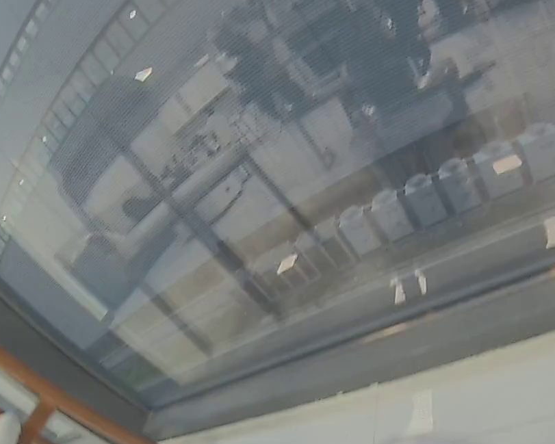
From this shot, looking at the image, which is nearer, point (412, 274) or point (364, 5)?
point (364, 5)

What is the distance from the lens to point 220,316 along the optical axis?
73.0cm

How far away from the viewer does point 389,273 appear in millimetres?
579

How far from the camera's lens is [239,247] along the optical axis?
0.622m

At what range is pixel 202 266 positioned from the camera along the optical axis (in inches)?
26.15

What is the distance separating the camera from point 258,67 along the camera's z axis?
455 millimetres

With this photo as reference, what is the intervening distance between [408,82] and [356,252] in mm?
275

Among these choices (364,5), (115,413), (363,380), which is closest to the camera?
(364,5)

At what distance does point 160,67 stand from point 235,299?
41.8 centimetres

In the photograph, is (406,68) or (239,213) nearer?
(406,68)

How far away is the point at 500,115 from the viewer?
0.401 metres

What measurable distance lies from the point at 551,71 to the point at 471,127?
0.412 feet

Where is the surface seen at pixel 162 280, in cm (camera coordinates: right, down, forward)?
(-22.9, 10.6, 70.6)

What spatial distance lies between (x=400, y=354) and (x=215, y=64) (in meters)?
0.510

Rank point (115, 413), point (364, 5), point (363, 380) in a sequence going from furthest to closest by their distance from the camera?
point (115, 413) > point (363, 380) > point (364, 5)

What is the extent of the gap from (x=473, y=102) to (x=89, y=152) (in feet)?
1.849

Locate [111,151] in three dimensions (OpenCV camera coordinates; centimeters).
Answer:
(-25.9, -11.7, 56.9)

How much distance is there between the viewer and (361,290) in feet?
2.006

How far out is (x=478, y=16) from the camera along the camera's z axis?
352 mm

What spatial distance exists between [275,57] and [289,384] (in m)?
0.561

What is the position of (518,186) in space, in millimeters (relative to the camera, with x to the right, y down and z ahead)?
(336, -71, 440)

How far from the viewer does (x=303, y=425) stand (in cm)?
57.4

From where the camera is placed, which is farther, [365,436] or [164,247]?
[164,247]
